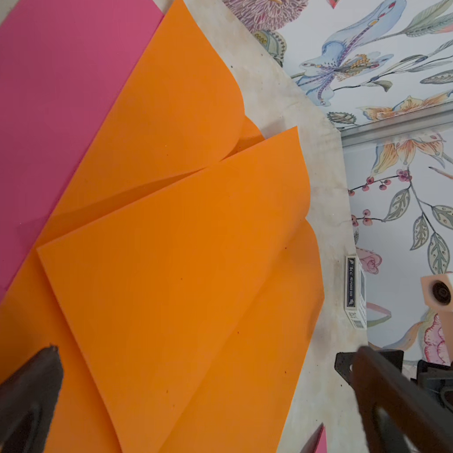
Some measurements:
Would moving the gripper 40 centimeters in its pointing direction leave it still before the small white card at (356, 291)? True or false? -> False
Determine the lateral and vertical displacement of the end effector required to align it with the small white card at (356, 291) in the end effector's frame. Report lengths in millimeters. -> Move the gripper 231 millimeters right and 243 millimeters down.
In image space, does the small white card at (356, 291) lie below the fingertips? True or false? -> False.
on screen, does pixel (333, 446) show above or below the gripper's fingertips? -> In the image, pixel (333, 446) is below the gripper's fingertips.
